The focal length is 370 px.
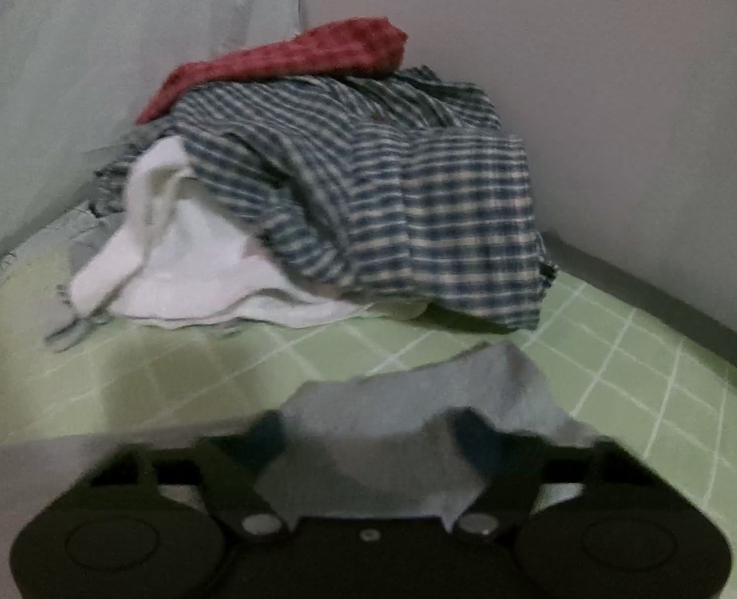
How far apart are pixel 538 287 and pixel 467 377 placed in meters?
0.06

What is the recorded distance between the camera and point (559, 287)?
25.4 cm

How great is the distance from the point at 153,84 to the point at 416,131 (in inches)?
15.76

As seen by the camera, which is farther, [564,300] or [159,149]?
[564,300]

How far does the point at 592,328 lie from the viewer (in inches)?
8.42

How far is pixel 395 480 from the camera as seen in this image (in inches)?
4.88

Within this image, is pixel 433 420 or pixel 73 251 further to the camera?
pixel 73 251

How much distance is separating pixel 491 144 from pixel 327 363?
148 mm

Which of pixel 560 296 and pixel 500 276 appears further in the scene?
pixel 560 296

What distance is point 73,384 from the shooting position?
6.80 inches

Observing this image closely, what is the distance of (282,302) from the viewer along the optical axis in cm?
21.9

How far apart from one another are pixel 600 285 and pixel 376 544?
0.946 ft

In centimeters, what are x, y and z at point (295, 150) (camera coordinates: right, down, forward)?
(-4.1, -8.4, 19.3)

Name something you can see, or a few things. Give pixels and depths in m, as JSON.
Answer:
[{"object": "wall", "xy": [614, 107], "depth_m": 0.225}]

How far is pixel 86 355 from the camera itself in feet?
0.64

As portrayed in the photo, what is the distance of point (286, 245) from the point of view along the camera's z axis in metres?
0.19

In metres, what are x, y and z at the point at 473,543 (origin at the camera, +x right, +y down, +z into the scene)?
(0.017, 0.039, 0.048)

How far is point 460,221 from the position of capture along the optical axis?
0.564 feet
